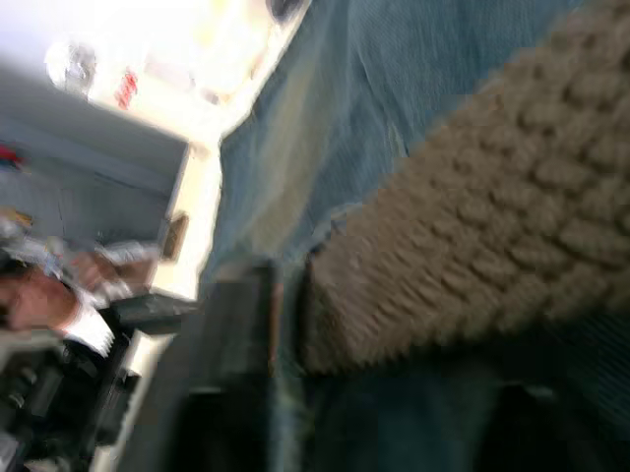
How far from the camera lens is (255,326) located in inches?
2.46

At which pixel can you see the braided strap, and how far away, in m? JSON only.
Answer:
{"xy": [473, 226], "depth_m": 0.064}

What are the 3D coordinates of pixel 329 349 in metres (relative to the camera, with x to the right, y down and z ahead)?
(0.003, 0.022, 0.072)

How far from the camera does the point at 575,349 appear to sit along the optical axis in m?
0.064

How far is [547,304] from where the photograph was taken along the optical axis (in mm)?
60

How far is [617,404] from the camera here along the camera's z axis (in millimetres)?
64

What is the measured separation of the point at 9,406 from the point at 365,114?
7.67 inches

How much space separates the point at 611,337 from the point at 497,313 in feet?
0.060

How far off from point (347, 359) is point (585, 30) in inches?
2.53

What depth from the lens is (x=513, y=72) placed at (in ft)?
0.201

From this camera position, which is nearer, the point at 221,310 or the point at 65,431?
the point at 221,310

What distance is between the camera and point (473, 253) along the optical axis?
0.210ft

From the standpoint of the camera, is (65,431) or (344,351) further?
(65,431)

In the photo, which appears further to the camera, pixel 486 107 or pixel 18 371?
pixel 18 371

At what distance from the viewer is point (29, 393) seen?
0.547ft

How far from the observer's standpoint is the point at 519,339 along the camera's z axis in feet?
0.207

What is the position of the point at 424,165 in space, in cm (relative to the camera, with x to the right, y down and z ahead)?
(2.0, -1.2, 7.1)
